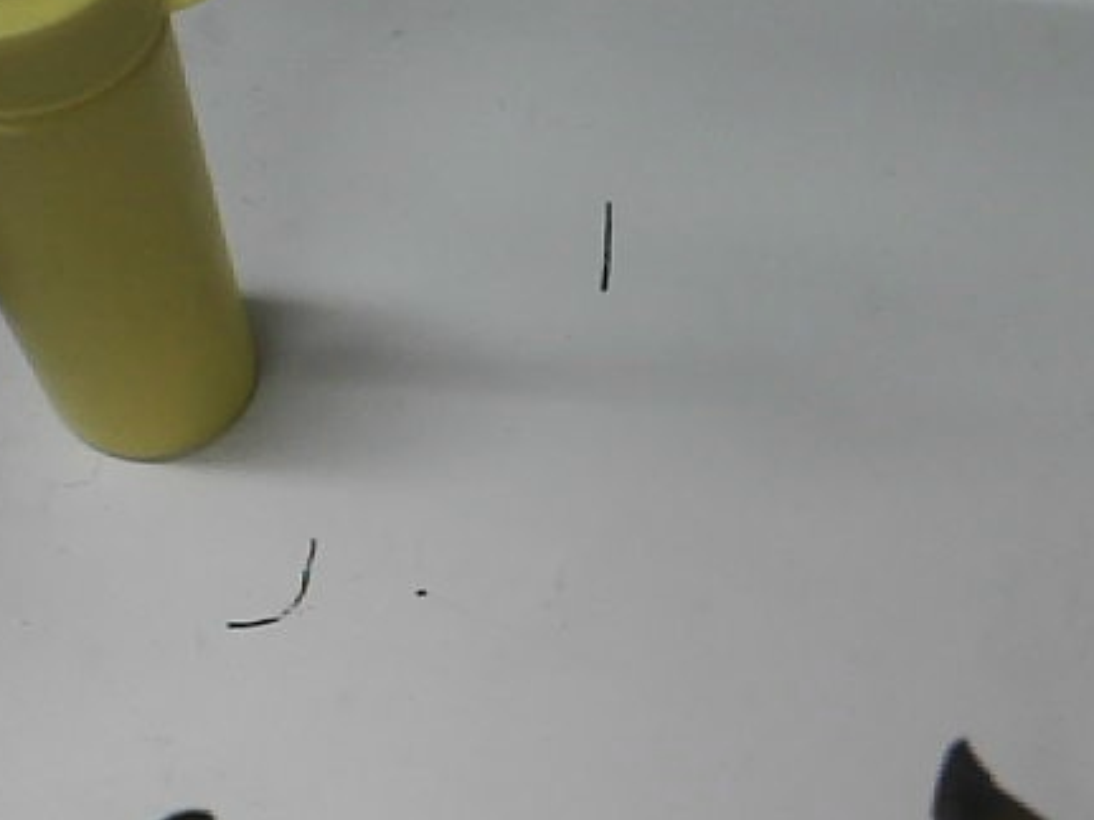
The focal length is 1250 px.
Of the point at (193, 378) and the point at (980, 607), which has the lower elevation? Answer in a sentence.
It's the point at (980, 607).
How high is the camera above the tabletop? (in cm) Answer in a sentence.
The camera is at 34.7 centimetres.
